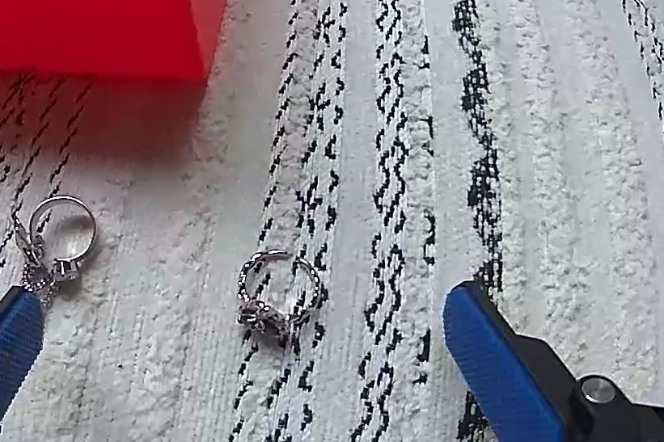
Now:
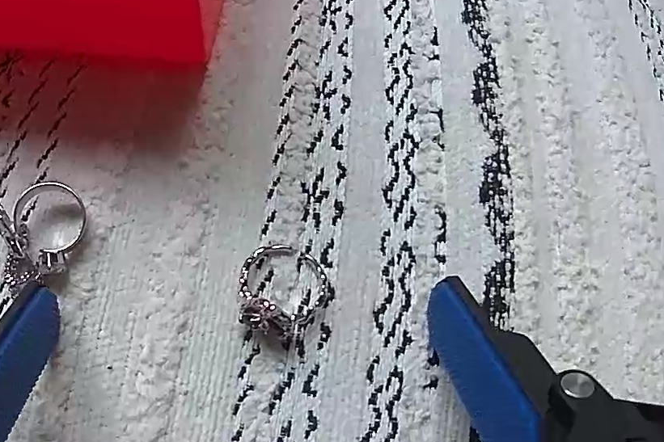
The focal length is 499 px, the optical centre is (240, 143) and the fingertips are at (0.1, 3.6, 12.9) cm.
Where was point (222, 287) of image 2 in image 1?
[222, 290]
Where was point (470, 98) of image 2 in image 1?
[459, 104]
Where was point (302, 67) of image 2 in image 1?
[297, 80]
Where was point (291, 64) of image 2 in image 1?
[286, 78]
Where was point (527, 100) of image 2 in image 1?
[516, 104]
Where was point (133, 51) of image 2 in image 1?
[135, 70]
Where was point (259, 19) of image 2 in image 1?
[255, 36]
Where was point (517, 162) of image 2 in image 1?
[505, 165]
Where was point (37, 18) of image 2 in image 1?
[43, 43]
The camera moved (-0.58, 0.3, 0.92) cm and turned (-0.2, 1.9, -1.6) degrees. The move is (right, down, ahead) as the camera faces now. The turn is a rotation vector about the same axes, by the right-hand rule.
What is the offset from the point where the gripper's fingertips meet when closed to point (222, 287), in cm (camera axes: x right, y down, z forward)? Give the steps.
Match in image 1: (222, 290)
Lens distortion: small
With the camera's turn undone = (222, 290) rotated by (0.2, -1.9, 1.6) degrees = (201, 288)
Shift in x = 201 − 222 = -21 px
Pixels from centre = 201 − 240 = -39 px
Depth = (focal length × move right − pixels from centre × move ahead) / shift = (499 × (-0.58) − (-39) × 0.92) / (-21) = (-289.42 − (-35.88)) / (-21) = -253.54 / (-21) = 12.1 cm
Right of the camera = (x − centre x) × depth / focal length = (222 − 240) × 12.1 / 499 = -0.4 cm
Down from the camera = (y − centre y) × depth / focal length = (287 − 143) × 12.1 / 499 = 3.5 cm
Offset = (right, down, depth) − fingertips = (-0.4, 3.5, 12.1) − (0.1, 3.6, 12.9) = (-0.5, -0.1, -0.8) cm
If I closed now, would that point be between the fingertips? yes
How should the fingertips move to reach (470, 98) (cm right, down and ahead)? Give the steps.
Match in image 1: (459, 104)
Lens distortion: too large to triangulate
Depth ≈ 14.6 cm
Right of the camera ≈ 7.3 cm
Down from the camera ≈ -1.5 cm
Offset = (right, down, depth) − fingertips = (7.3, -1.5, 14.6) − (0.1, 3.6, 12.9) = (7.2, -5.1, 1.7) cm
If I closed now, would that point be between the fingertips? no
